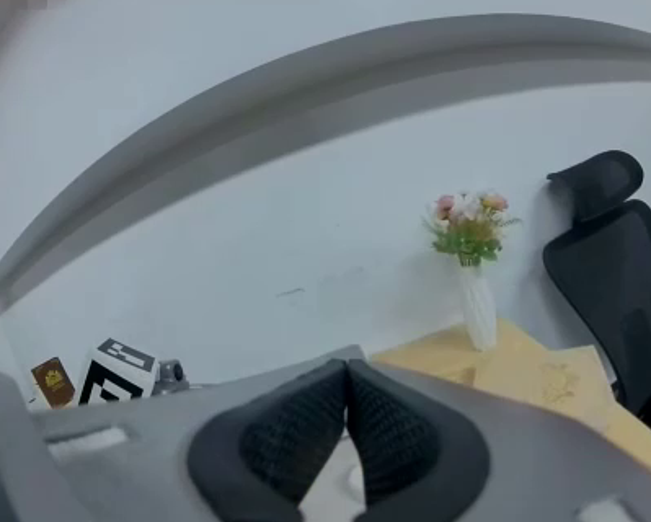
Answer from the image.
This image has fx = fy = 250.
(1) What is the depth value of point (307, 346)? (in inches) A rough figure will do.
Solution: 28 inches
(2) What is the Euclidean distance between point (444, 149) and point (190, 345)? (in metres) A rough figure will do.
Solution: 0.96 metres
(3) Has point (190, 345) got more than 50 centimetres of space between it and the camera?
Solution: yes
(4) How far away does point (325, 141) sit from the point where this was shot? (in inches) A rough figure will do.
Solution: 23 inches
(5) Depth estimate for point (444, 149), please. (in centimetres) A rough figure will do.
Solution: 57 centimetres
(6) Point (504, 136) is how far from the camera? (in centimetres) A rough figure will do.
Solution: 54 centimetres
